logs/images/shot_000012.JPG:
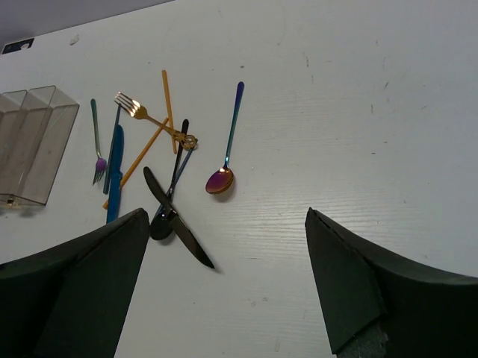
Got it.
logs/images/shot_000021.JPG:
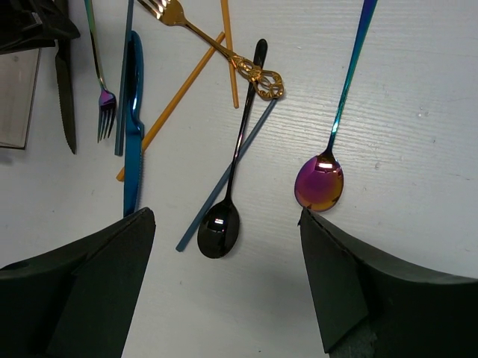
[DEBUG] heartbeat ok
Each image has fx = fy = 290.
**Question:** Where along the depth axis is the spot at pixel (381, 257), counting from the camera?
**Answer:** I'd say 8.6 cm.

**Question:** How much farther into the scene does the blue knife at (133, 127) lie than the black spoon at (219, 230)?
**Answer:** I'd say 4.6 cm.

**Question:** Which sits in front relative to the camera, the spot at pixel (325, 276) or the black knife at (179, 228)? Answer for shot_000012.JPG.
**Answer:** The spot at pixel (325, 276), I think.

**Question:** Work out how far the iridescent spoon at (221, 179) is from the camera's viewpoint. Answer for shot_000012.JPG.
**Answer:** Maybe 41.6 cm.

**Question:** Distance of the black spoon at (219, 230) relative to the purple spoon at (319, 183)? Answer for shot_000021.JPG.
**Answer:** ~9.8 cm

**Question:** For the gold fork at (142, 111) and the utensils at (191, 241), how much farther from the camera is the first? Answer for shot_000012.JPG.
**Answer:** The gold fork at (142, 111) is 13.1 cm farther back.

